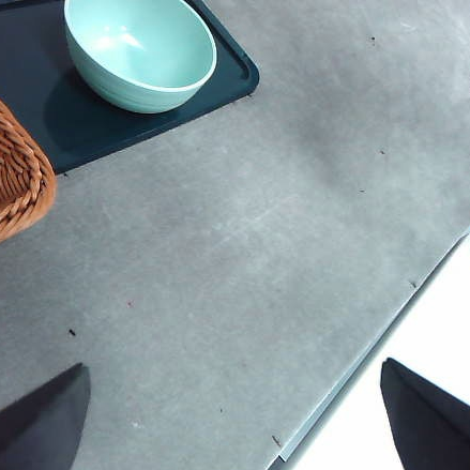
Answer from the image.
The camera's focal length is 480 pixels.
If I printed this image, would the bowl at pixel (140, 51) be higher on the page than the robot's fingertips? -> yes
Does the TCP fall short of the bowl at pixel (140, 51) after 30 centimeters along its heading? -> yes
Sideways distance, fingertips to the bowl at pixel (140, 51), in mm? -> left 88 millimeters
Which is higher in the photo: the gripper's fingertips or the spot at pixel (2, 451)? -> the gripper's fingertips
